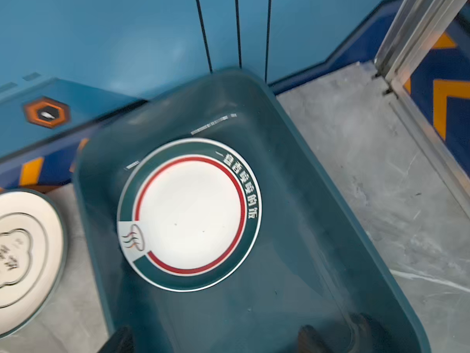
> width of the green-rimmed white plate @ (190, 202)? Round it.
18 centimetres
